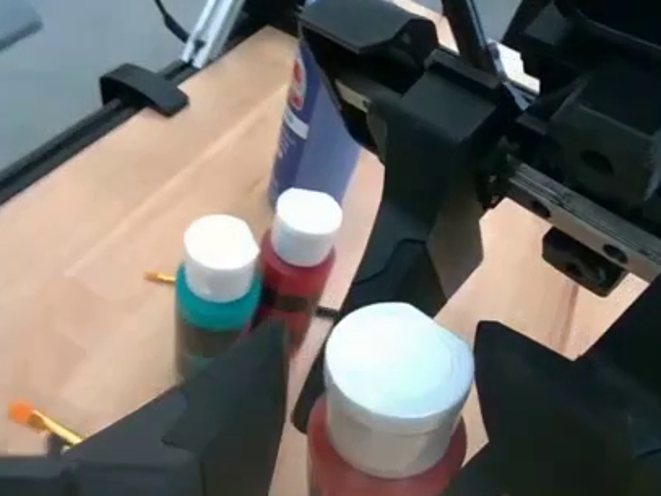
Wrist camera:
hey, quick one: if someone slid the teal paint bottle near <218, 277> over to the purple bottle near <319, 150>, would it be getting closer to the camera or farther from it?
Answer: farther
To reach the teal paint bottle near <218, 277>, does the purple bottle near <319, 150> need to go left or right, judging by the image?
Answer: left
vertically in the picture, does the purple bottle near <319, 150> go down or up to reach the teal paint bottle near <218, 277>?
Answer: down
